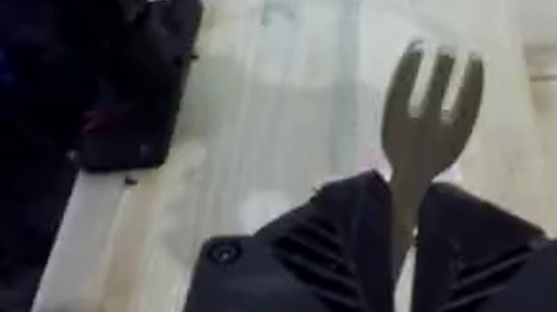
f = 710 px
The camera sees pixel column 299, row 131 at a depth of 556 mm.
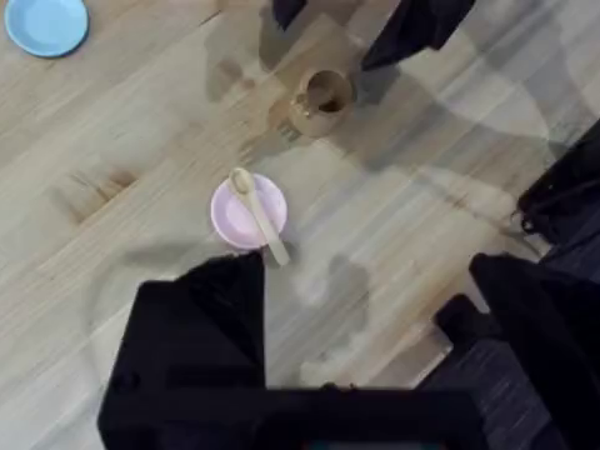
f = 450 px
The camera sees the pink plate at column 239, row 224 at a depth of 469 mm.
